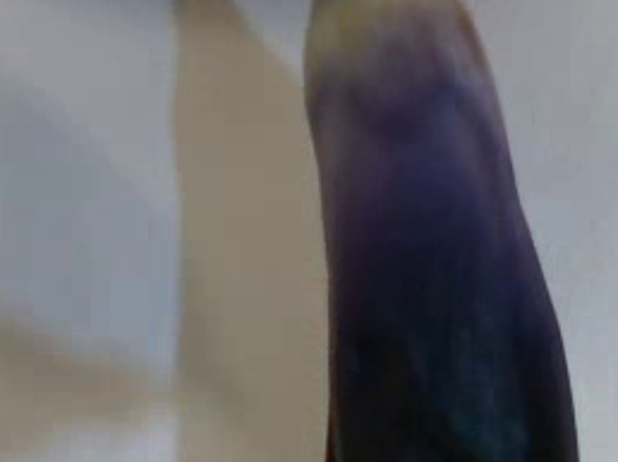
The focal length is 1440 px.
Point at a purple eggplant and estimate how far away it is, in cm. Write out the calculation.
Position in the image: (437, 283)
Opposite edges: (332, 353), (561, 339)
Apparent span = sqrt((561 - 332)^2 + (353 - 339)^2) = 229 px
Real span: about 2.5 cm
Distance = focal length * real span / apparent span = 1440 * 2.5 / 229 = 15.7 cm
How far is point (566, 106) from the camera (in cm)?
25.8
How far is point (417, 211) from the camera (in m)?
0.155
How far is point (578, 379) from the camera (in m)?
0.253
